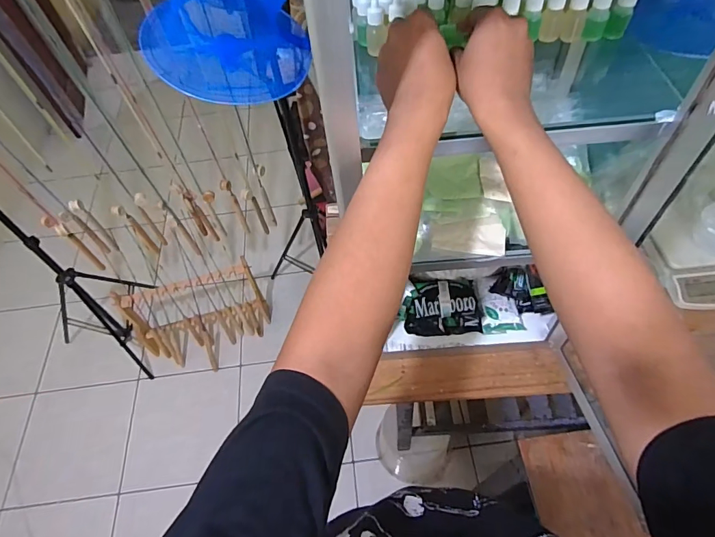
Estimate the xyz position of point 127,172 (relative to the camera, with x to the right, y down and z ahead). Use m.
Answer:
(-0.615, -0.255, 1.158)

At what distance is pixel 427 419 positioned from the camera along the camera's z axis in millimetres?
1157

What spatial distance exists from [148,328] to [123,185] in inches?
22.97

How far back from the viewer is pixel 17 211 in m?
1.14

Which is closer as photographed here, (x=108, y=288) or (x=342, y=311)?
(x=342, y=311)

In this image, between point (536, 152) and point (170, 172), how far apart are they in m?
1.06

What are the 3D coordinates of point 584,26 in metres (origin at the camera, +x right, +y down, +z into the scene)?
(0.252, -0.268, 0.479)

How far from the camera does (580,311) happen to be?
1.101 ft

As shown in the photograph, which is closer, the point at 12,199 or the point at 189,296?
the point at 12,199

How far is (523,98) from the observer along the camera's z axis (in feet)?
1.27

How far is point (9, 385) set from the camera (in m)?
1.59

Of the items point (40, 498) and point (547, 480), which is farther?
point (40, 498)

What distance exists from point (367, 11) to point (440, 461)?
1288 mm

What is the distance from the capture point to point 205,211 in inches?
51.32

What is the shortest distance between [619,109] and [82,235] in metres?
1.33

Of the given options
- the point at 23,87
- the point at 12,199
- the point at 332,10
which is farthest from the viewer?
the point at 12,199

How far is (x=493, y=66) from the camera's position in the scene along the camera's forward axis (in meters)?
0.38

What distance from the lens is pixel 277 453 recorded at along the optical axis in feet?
0.94

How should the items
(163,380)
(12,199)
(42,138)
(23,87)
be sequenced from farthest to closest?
(163,380), (12,199), (42,138), (23,87)

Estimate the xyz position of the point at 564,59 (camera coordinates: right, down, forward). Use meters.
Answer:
(0.292, -0.295, 0.612)

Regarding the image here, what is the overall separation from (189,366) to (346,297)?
1.47 metres

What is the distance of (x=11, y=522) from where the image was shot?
1380mm

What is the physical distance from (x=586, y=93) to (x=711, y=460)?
0.52 m
